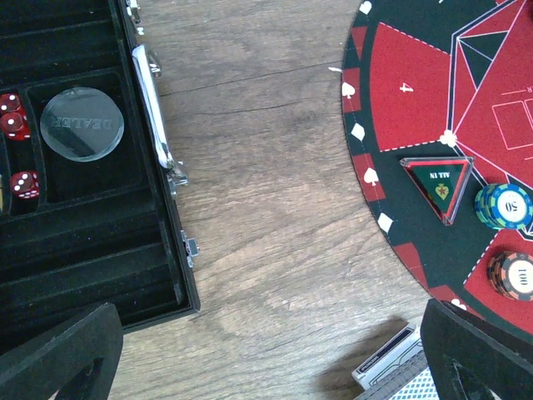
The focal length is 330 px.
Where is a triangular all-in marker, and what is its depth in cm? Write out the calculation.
Position in the image: (439, 177)
Opposite edges: (436, 157), (436, 213)
Span in the image = 213 - 157 = 56 px
True span ≈ 5.1 cm
Depth = focal length × true span / span in the image = 330 × 5.1 / 56 = 30.1 cm
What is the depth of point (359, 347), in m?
0.261
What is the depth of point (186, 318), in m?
0.252
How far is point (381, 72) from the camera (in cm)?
30.9
